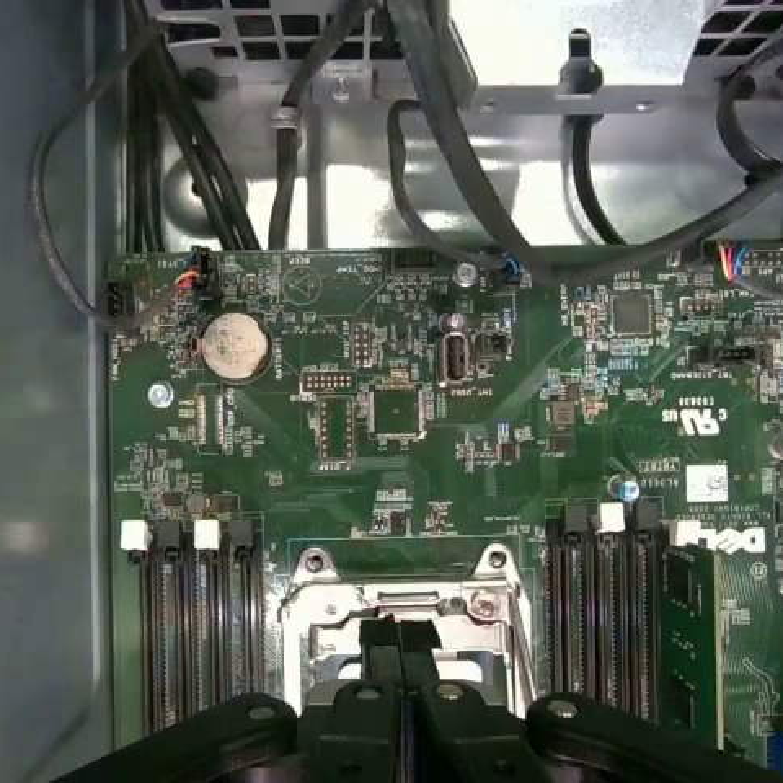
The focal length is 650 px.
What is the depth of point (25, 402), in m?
0.157
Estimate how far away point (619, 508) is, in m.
0.184
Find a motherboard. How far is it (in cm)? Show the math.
Position in the image: (625, 472)
Edge pixels: (495, 258), (495, 689)
Size in the image = 689 - 258 = 431 px
Real size: about 13.2 cm
Distance = focal length * real size / size in the image = 650 * 13.2 / 431 = 19.9 cm
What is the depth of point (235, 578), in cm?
19.9
